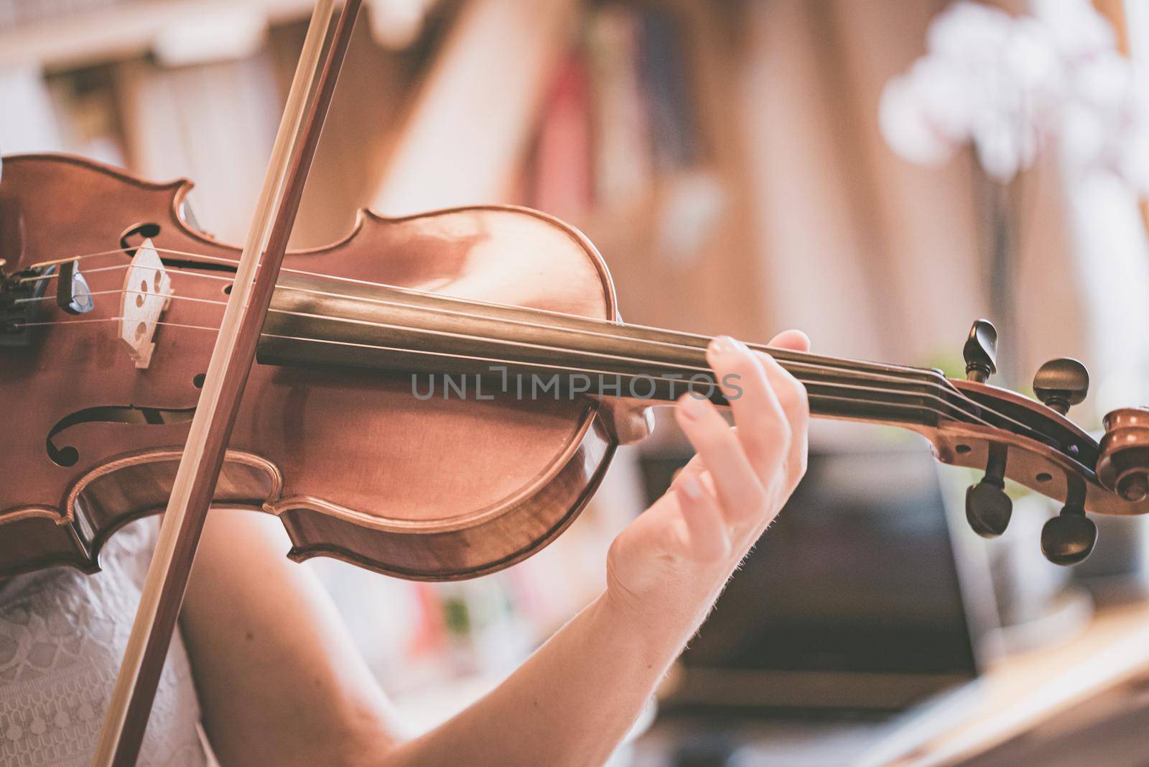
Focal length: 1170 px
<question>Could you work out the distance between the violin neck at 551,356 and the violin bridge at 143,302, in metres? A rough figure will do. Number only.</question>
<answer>0.15</answer>
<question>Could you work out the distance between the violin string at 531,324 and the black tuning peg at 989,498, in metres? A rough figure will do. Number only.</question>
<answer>0.17</answer>
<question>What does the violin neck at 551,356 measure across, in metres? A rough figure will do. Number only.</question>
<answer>0.03</answer>
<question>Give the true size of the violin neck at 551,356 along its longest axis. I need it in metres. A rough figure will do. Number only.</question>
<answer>0.23</answer>
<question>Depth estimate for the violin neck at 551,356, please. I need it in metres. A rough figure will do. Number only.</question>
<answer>0.40</answer>
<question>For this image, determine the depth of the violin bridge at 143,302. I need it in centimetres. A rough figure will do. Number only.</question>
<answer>43</answer>
